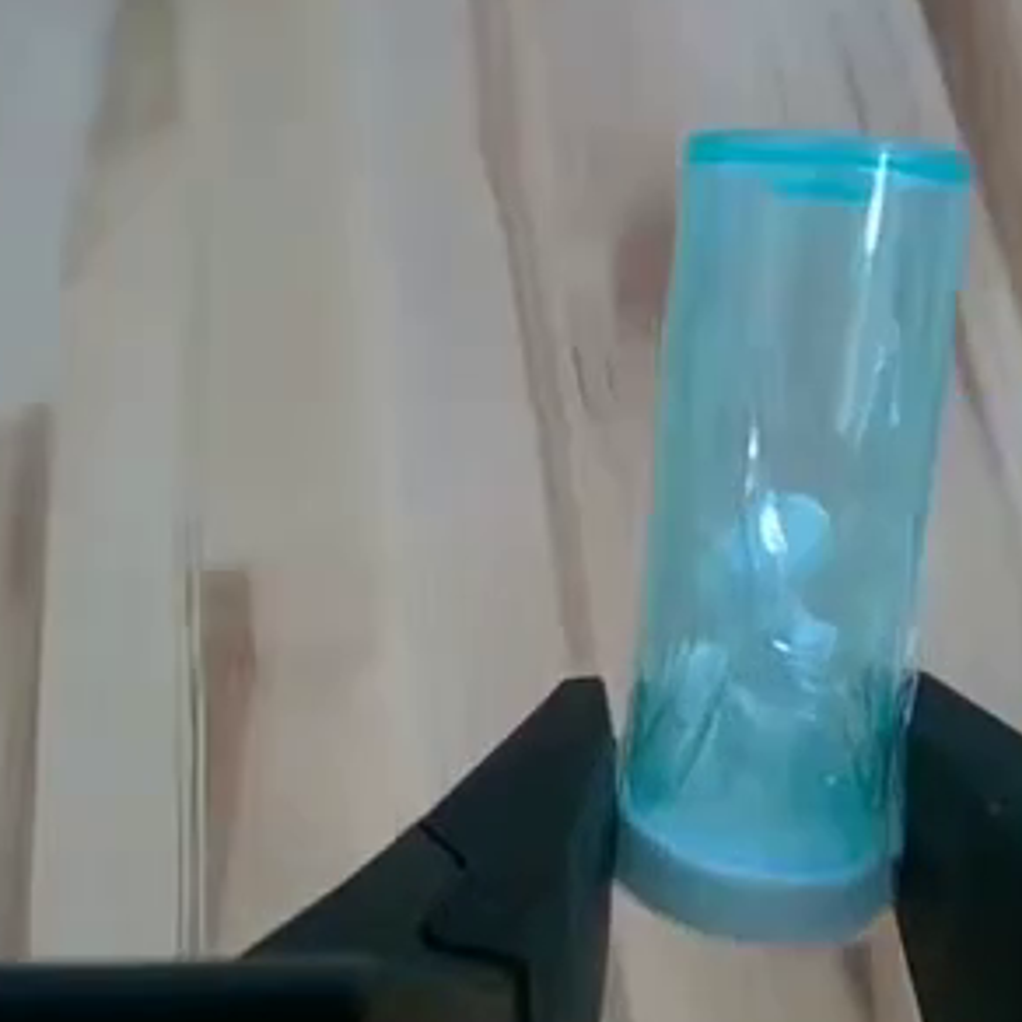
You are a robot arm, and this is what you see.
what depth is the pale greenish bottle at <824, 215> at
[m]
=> About 0.087 metres
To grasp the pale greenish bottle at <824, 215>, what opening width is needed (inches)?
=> About 0.9 inches
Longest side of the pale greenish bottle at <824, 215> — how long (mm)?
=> About 62 millimetres
